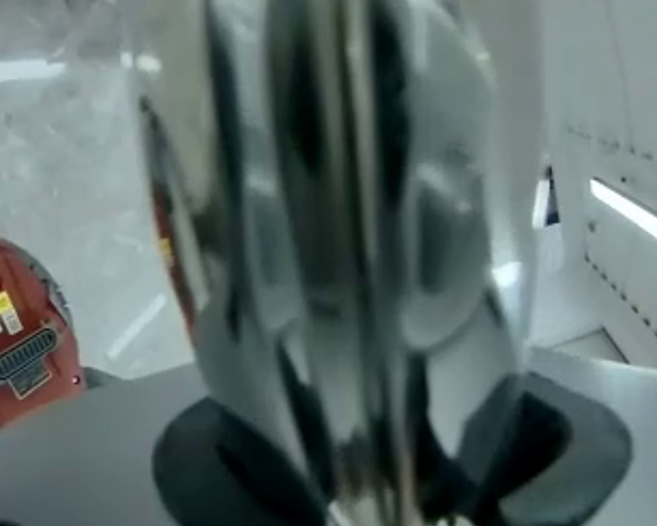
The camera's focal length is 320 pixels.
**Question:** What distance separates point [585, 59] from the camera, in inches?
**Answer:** That's 79.4 in.

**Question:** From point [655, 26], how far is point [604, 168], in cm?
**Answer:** Looks like 163.0 cm.

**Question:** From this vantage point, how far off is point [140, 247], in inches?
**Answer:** About 42.8 in from the camera.

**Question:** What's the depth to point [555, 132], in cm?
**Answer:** It's 319.1 cm away.

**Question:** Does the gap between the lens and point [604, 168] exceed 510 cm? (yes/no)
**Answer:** No

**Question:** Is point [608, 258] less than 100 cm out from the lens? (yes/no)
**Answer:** No

